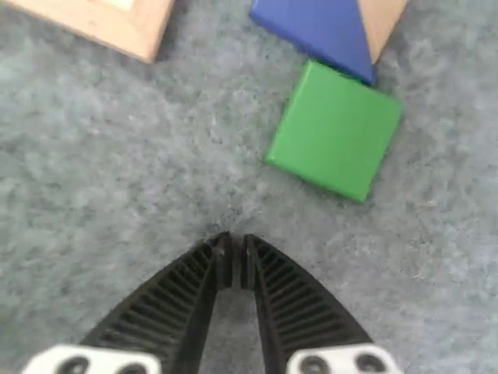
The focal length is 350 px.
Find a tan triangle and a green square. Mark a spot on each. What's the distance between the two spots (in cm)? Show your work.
Tan triangle: pixel (381, 15), depth: about 11.3 cm
Green square: pixel (338, 125), depth: about 11.4 cm
Difference in the image plane: about 3.7 cm
Depth difference = 11.4 - 11.3 = 0.1 cm
Straight-line distance = sqrt(difference in the image plane^2 + depth difference^2) = sqrt(3.7^2 + 0.1^2) = 3.7 cm
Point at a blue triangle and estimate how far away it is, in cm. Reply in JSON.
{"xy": [325, 29], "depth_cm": 11.1}
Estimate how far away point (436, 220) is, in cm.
13.7
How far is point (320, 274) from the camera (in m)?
0.13
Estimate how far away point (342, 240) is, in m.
0.13
